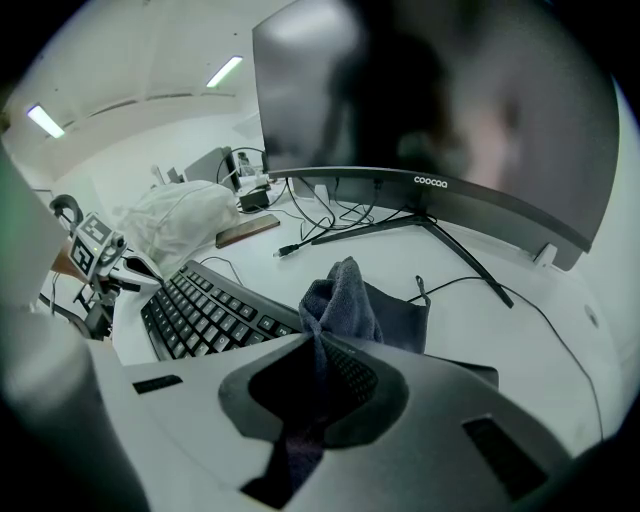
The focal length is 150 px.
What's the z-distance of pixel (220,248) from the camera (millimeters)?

298 mm

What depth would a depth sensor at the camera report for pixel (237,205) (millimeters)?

454 mm

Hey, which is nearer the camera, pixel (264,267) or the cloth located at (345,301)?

the cloth located at (345,301)

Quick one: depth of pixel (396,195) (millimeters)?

294 mm

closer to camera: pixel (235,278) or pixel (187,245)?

pixel (235,278)

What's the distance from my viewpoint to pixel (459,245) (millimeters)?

191 mm

